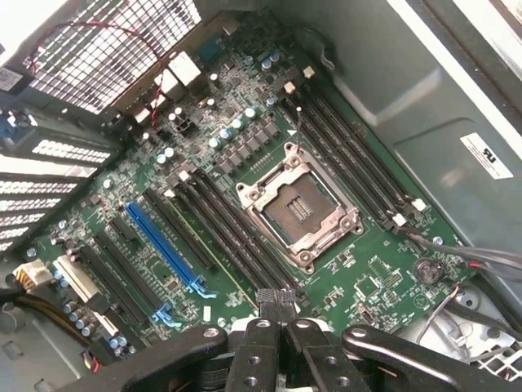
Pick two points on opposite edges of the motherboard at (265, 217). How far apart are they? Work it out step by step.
Actual size: about 28.4 cm
Edges: (121, 334), (370, 133)
Size in pixels = sqrt((370 - 121)^2 + (334 - 133)^2) = 320 px
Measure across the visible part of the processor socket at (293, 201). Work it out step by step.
Actual size: about 8.2 cm
Edges: (269, 172), (330, 245)
Size in pixels = sqrt((330 - 269)^2 + (245 - 172)^2) = 95 px
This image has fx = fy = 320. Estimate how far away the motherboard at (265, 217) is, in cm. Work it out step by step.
Depth = focal length * actual size / size in pixels = 320 * 28.4 / 320 = 28.4 cm
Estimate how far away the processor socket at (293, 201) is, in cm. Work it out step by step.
Depth = focal length * actual size / size in pixels = 320 * 8.2 / 95 = 27.6 cm
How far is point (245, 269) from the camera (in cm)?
28.6
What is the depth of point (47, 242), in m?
0.300
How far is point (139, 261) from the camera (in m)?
0.296
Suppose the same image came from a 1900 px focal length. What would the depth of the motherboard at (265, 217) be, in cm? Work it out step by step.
Depth = focal length * actual size / size in pixels = 1900 * 28.4 / 320 = 168.6 cm
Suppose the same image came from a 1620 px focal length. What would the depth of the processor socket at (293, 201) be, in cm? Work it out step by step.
Depth = focal length * actual size / size in pixels = 1620 * 8.2 / 95 = 139.8 cm
